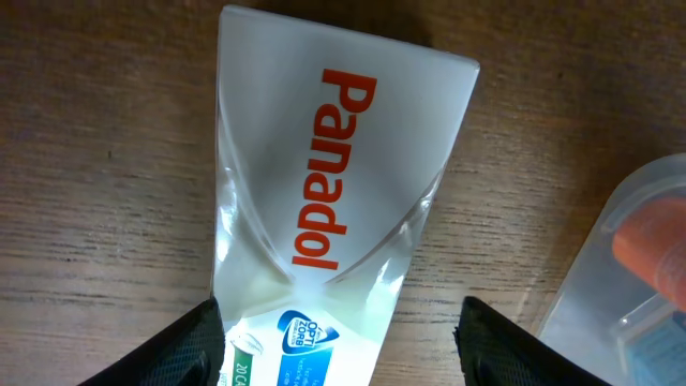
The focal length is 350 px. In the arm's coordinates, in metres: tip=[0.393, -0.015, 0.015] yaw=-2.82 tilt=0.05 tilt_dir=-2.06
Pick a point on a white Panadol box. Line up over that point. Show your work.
White Panadol box: pixel (341, 101)
Spot straight below the gripper: (340, 315)
Gap right in the image: about 0.000 m
Gap up in the image: about 0.058 m
Image right, in the arm's axes = (cos(yaw), sin(yaw)) = (cos(-2.82), sin(-2.82)) = (-0.949, -0.316)
Image up, in the arm's axes = (-sin(yaw), cos(yaw)) = (0.316, -0.949)
Move = gap right * image right + gap up * image up = 0.000 * (-0.949, -0.316) + 0.058 * (0.316, -0.949) = (0.018, -0.055) m
Target = tip + move = (0.393, -0.015) + (0.018, -0.055) = (0.411, -0.070) m
Distance to move = sqrt(0.018^2 + (-0.055)^2) = 0.058 m
Already lined up (within 0.02 m)? 0.058 >= 0.02, so no
